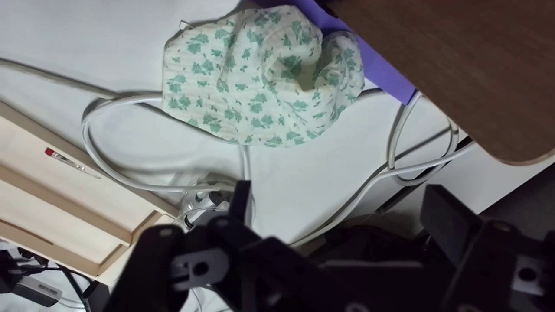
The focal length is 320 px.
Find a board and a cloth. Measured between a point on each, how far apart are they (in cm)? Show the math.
Board: at (499, 56), depth ≈ 20.5 cm
Cloth: at (243, 82), depth ≈ 38.4 cm
Gap across the image ≈ 18.7 cm
Depth gap = 38.4 − 20.5 = 17.9 cm
Distance = √(gap across the image² + depth gap²) = √(18.7² + 17.9²) = 25.9 cm
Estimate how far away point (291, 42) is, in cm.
31.0
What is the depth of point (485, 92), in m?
0.205
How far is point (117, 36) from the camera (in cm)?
36.0
